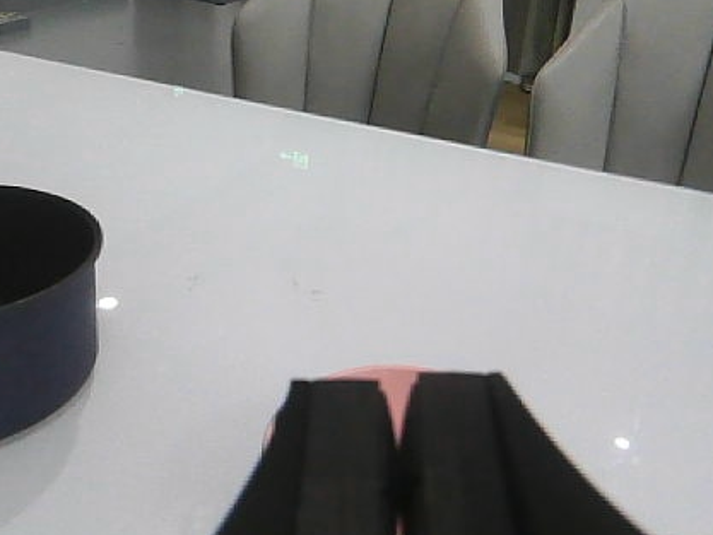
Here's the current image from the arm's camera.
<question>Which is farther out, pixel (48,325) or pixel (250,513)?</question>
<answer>Pixel (48,325)</answer>
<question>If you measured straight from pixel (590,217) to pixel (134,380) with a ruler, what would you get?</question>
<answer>47.2cm</answer>
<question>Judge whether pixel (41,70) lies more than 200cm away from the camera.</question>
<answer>No</answer>
